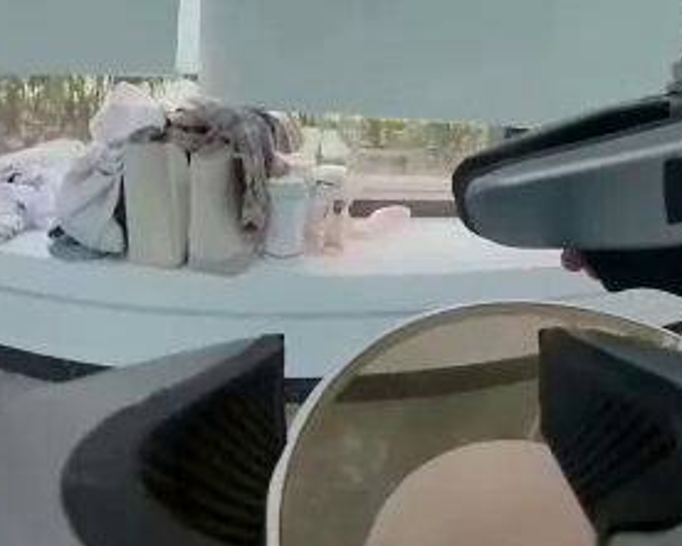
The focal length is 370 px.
What's the length of the vector from the spot at pixel 117,35 to the spot at pixel 223,3 in centimeters? Number only.
26.6
If I'm looking through this camera, how far away is the spot at pixel 357,85 in centimeters? Number only.
78.8
What is the depth value of the spot at pixel 117,35 in centimeters? Number only.
70.0
